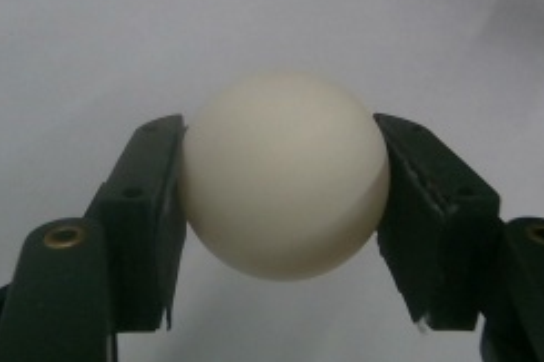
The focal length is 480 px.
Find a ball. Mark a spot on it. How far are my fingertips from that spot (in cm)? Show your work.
Where the fingertips would meet: at (272, 156), depth ≈ 11.4 cm
Ball: at (285, 174), depth ≈ 7.0 cm
Ahead = object depth - fingertip depth = 7.0 - 11.4 = -4.4 cm
Right of the fingertips ≈ -0.2 cm
Down from the fingertips ≈ 0.0 cm
Straight-line distance = √(ahead² + right² + down²) = √((-4.4)² + (-0.2)² + 0.0²) = 4.4 cm
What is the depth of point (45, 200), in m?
0.16
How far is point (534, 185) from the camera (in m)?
0.22
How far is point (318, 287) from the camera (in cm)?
16.9
